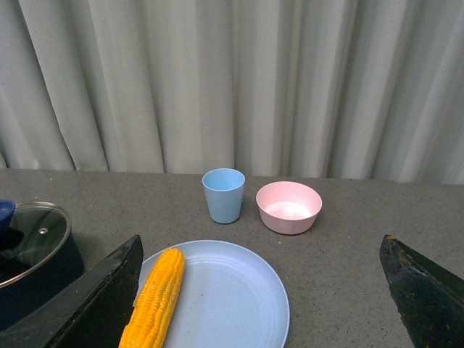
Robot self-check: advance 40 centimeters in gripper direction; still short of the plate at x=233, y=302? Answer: no
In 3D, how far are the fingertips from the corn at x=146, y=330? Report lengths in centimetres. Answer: 26.8 centimeters
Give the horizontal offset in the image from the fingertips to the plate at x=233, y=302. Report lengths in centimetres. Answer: 0.8 centimeters left
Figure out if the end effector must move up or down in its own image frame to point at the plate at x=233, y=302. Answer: down
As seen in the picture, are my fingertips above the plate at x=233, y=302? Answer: yes
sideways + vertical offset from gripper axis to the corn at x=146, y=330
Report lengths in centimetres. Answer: 10.0 centimeters left, then 22.4 centimeters down
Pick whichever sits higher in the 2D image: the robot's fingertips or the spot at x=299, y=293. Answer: the robot's fingertips
